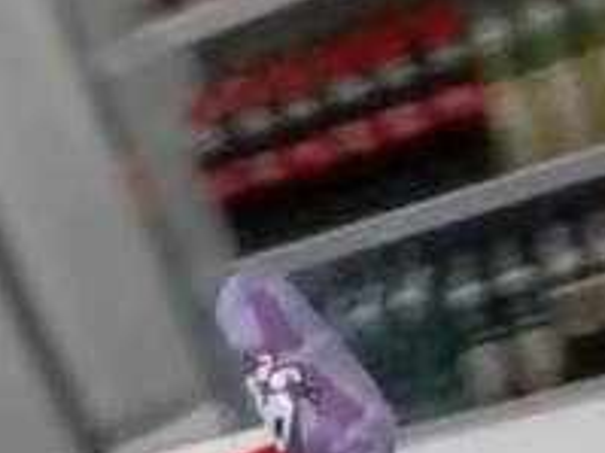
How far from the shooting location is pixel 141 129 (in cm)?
151.1

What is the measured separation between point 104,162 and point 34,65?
0.250 metres

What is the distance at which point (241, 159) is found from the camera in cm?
147.9

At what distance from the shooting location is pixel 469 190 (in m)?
1.407

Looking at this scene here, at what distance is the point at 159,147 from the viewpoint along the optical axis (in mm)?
1540

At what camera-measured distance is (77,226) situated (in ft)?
7.343

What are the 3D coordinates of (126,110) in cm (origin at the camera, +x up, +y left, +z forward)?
(16.8, 25.8, 147.3)

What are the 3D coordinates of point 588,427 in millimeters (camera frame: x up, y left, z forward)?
(-126, -179, 626)

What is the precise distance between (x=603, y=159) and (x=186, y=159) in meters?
0.605

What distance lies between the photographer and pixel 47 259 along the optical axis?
2270 mm

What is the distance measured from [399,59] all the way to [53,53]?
976mm

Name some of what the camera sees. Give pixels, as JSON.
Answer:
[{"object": "shirt", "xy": [305, 390]}]

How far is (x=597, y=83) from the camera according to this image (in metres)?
1.378

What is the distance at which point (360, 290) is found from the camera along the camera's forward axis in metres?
1.586
